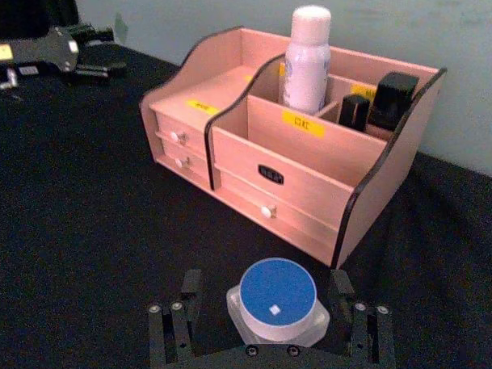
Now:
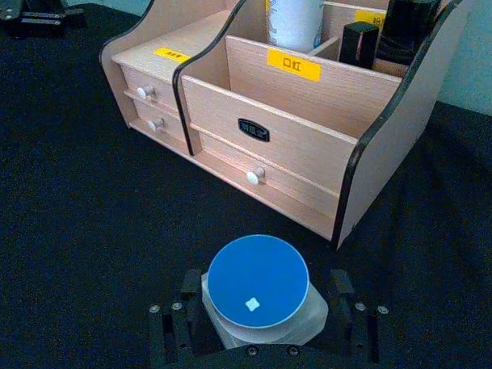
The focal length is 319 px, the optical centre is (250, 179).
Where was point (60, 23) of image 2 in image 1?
[107, 74]
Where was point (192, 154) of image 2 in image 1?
[213, 189]
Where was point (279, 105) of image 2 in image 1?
[289, 153]
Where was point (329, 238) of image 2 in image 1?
[328, 264]
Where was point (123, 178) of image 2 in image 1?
[153, 207]
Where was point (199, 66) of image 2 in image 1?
[226, 119]
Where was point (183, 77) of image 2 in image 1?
[214, 128]
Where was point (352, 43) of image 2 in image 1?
[349, 111]
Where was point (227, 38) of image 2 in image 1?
[248, 97]
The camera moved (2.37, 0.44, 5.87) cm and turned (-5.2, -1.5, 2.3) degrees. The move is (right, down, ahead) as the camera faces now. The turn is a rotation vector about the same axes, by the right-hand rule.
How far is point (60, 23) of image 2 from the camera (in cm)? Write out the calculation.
Match in image 1: (107, 74)
Lens distortion: small
Corrected for the turn = (107, 74) rotated by (5.2, 1.5, -2.3) degrees = (108, 48)
Disparity in x = 108 - 60 = 48 px
Pixels from centre = 108 - 250 = -142 px
Depth = (focal length * move right - pixels from centre * move ahead) / disparity = (319 * 2.37 - (-142) * 5.87) / 48 = (756.03 - (-833.54)) / 48 = 1589.57 / 48 = 33.1 cm
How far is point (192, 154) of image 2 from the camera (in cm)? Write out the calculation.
Match in image 1: (213, 189)
Lens distortion: small
Corrected for the turn = (213, 189) rotated by (5.2, 1.5, -2.3) degrees = (221, 161)
Disparity in x = 221 - 192 = 29 px
Pixels from centre = 221 - 250 = -29 px
Depth = (focal length * move right - pixels from centre * move ahead) / disparity = (319 * 2.37 - (-29) * 5.87) / 29 = (756.03 - (-170.23)) / 29 = 926.26 / 29 = 31.9 cm
